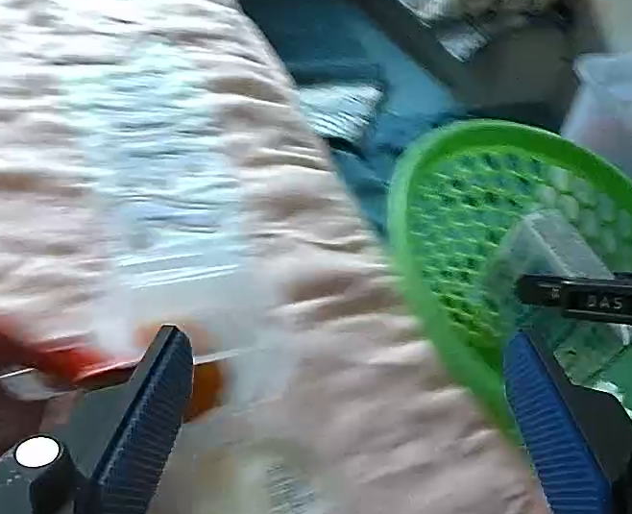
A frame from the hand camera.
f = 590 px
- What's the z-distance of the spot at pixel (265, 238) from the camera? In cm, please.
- Roughly 32.2 cm.
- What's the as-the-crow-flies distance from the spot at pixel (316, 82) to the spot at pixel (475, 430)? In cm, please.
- Roughly 77.8 cm.
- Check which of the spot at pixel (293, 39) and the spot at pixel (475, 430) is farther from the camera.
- The spot at pixel (293, 39).
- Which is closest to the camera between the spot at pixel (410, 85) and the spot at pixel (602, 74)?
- The spot at pixel (602, 74).
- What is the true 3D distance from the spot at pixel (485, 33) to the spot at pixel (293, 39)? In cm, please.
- Roughly 35.6 cm.
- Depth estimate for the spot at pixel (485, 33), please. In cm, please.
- Roughly 92.1 cm.
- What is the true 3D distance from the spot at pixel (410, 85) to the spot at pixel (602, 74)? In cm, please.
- Roughly 38.2 cm.
